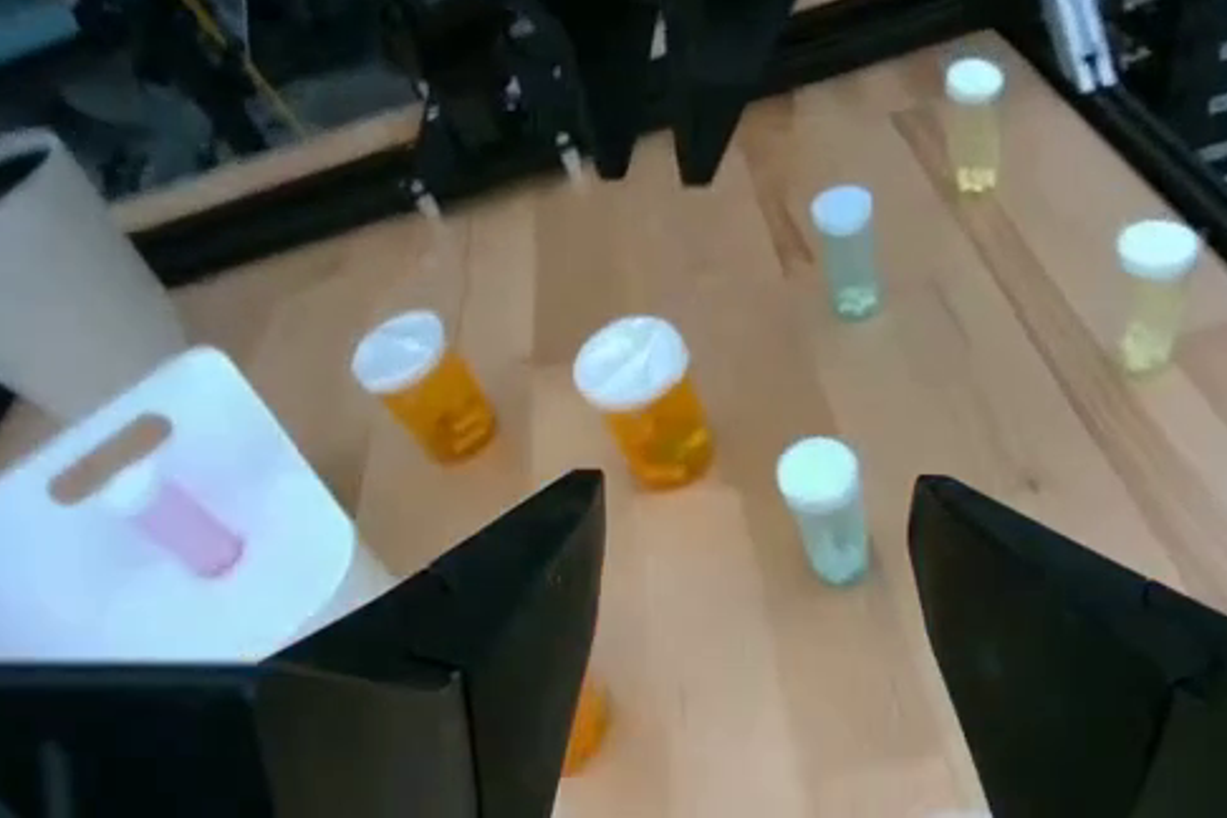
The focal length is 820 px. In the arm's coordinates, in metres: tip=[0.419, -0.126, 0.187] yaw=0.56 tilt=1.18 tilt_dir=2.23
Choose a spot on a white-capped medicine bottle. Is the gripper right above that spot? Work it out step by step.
White-capped medicine bottle: at (841, 208)
Where the gripper would land: below the picture
Error right in the picture ≈ 0.030 m
Error up in the picture ≈ 0.249 m
Picture right, in the arm's axes = (cos(yaw), sin(yaw)) = (cos(0.56), sin(0.56)) = (0.847, 0.531)
Picture up, in the arm's axes = (-sin(yaw), cos(yaw)) = (-0.531, 0.847)
Move = error right × picture right + error up × picture up = 0.030 × (0.847, 0.531) + 0.249 × (-0.531, 0.847) = (-0.107, 0.227) m
Target = tip + move = (0.419, -0.126) + (-0.107, 0.227) = (0.312, 0.101) m
Length of the move = √((-0.107)² + 0.227²) = 0.251 m
Lined up (within 0.02 m)? 0.251 ≥ 0.02, so no
